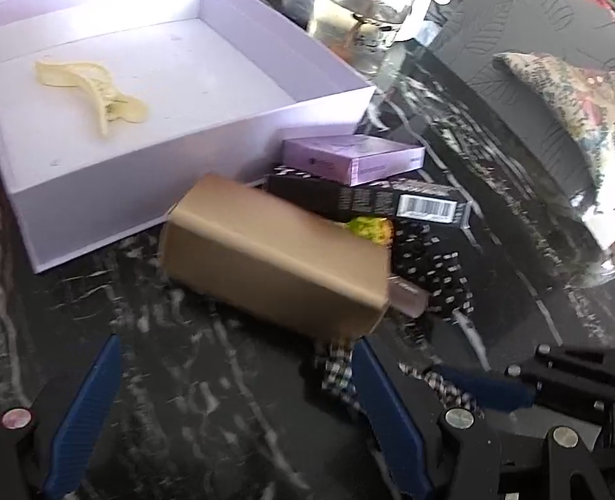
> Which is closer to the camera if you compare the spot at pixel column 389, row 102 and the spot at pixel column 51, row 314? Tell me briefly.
The spot at pixel column 51, row 314.
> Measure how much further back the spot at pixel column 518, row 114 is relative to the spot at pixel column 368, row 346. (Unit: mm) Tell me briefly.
Around 430 mm deeper.
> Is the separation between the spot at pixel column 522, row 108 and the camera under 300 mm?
no
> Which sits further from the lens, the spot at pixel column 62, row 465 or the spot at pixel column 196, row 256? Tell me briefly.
That's the spot at pixel column 196, row 256.
